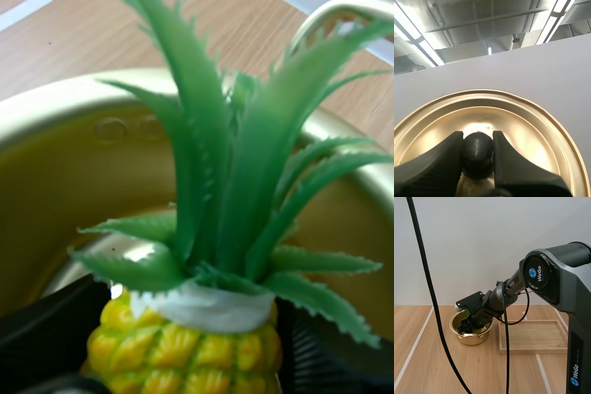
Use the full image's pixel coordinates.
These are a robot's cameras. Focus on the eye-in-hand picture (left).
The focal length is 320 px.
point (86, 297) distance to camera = 100mm
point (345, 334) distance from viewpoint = 72mm
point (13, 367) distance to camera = 73mm
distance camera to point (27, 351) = 77mm
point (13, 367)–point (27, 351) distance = 4mm
